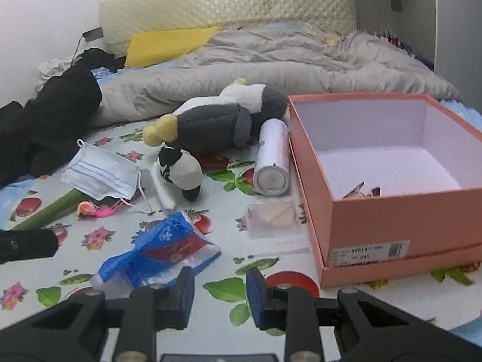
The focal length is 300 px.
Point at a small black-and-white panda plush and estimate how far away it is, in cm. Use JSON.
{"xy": [183, 171], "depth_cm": 46.0}
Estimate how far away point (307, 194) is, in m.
0.396
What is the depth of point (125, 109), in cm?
85.5
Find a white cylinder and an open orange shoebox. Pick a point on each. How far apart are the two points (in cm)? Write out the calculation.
White cylinder: at (272, 155), depth ≈ 47.6 cm
Open orange shoebox: at (422, 231), depth ≈ 26.1 cm
Gap in the image plane ≈ 16.8 cm
Depth gap = 47.6 − 26.1 = 21.5 cm
Straight-line distance = √(gap in the image plane² + depth gap²) = √(16.8² + 21.5²) = 27.3 cm
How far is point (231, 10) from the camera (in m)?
1.720
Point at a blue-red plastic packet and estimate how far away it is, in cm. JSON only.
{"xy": [163, 251], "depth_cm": 34.3}
